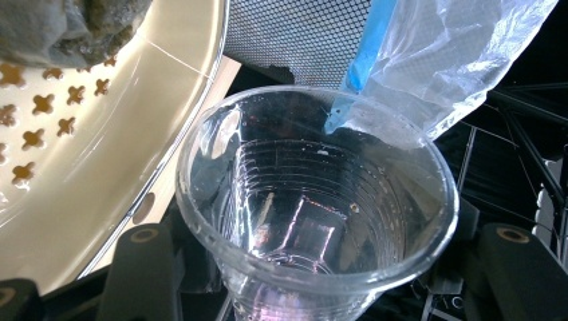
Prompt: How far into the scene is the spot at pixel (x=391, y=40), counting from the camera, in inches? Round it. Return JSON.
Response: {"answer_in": 7}

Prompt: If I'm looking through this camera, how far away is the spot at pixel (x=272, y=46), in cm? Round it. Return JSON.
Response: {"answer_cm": 25}

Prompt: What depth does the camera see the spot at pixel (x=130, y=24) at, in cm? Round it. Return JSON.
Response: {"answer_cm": 10}

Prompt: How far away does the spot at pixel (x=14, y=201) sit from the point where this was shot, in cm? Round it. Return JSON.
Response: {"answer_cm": 9}

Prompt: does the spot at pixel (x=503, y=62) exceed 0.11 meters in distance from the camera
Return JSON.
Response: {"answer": true}

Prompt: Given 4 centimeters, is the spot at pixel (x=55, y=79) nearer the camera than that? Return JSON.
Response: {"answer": false}

